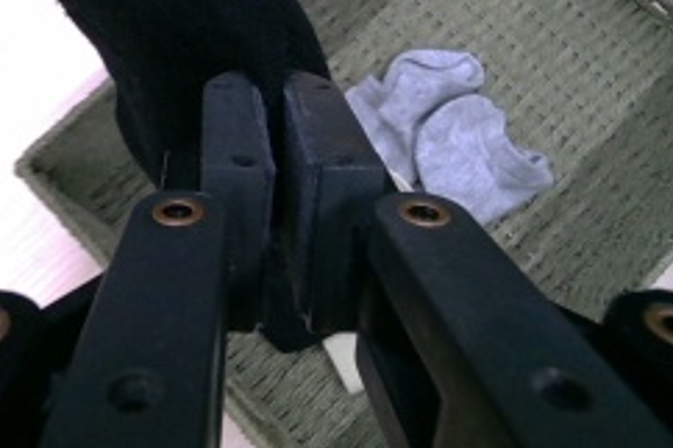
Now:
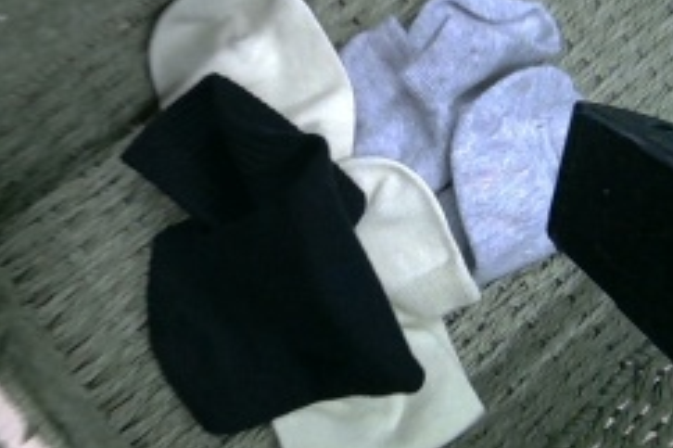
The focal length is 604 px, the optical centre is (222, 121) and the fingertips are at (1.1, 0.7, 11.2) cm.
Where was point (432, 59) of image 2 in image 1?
[394, 100]
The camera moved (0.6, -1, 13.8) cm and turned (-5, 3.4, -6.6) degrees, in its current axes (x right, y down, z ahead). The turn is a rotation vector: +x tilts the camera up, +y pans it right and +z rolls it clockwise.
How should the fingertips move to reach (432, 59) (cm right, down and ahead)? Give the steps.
Match in image 1: (394, 100)
Lens distortion: small
With the camera's turn undone = (394, 100) rotated by (5, -3.4, 6.6) degrees = (361, 65)
Disparity in x = 361 - 432 = -71 px
Pixels from centre = 361 - 222 = 139 px
Depth = (focal length * move right - pixels from centre * move ahead) / disparity = (604 * 0.6 - 139 * 13.8) / (-71) = (362.4 - 1918.2) / (-71) = -1555.8 / (-71) = 21.9 cm
Right of the camera = (x - centre x) * depth / focal length = (432 - 222) * 21.9 / 604 = 7.6 cm
Down from the camera = (y - centre y) * depth / focal length = (59 - 121) * 21.9 / 604 = -2.2 cm
From the fingertips = (right, down, depth) - fingertips = (7.6, -2.2, 21.9) - (1.1, 0.7, 11.2) = (6.5, -2.9, 10.7) cm
If I closed now, would that point be between the fingertips? no
